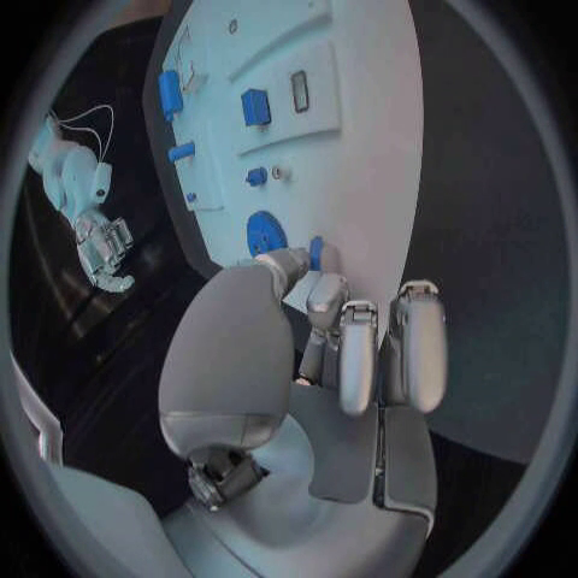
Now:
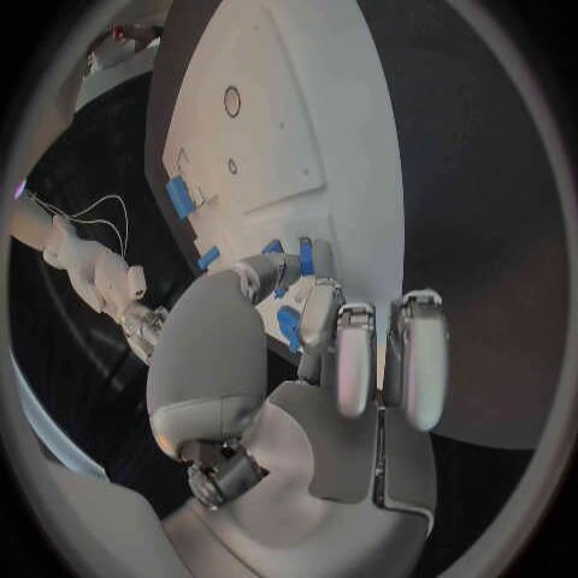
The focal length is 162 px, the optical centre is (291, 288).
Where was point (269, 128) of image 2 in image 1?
out of view
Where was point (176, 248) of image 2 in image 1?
[156, 181]
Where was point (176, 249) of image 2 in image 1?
[155, 183]
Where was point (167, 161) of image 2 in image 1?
[167, 64]
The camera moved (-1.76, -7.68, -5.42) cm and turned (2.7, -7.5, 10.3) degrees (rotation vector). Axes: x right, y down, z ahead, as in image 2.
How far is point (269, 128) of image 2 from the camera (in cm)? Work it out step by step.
Same point in image 1: out of view, so can't triangulate
Depth ≈ 9.5 cm
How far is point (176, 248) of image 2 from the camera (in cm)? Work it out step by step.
Same point in image 1: (156, 181)
Lens distortion: too large to triangulate
Depth ≈ 57.0 cm
